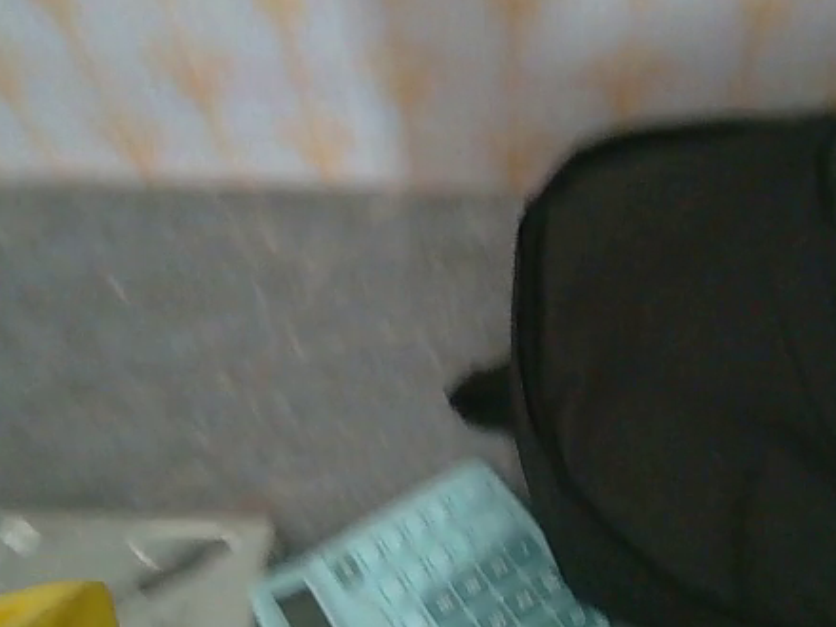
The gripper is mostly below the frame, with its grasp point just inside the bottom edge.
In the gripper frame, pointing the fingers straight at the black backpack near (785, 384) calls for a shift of 134 mm right and 93 mm down.
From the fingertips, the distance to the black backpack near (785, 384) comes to 277 mm.
